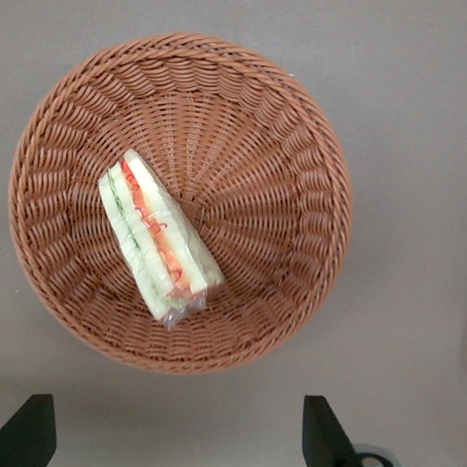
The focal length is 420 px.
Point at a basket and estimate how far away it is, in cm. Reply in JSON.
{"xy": [298, 217], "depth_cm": 40.3}
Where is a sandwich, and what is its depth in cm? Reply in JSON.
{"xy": [159, 244], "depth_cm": 31.9}
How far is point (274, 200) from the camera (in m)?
0.395
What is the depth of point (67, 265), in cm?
40.3
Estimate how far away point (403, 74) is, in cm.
37.6
